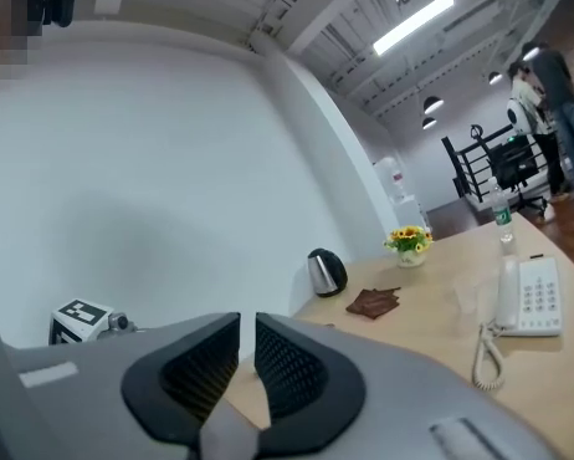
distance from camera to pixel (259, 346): 0.100 meters.
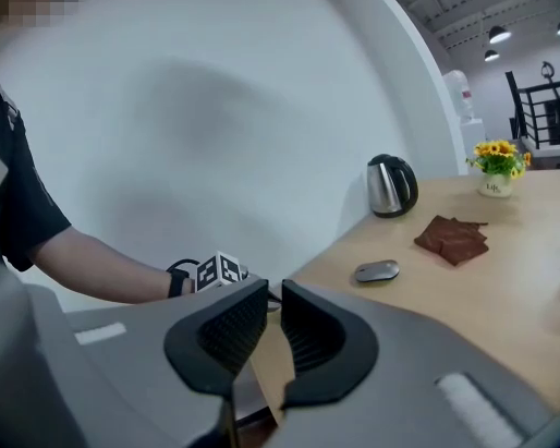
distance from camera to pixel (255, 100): 0.411 meters.
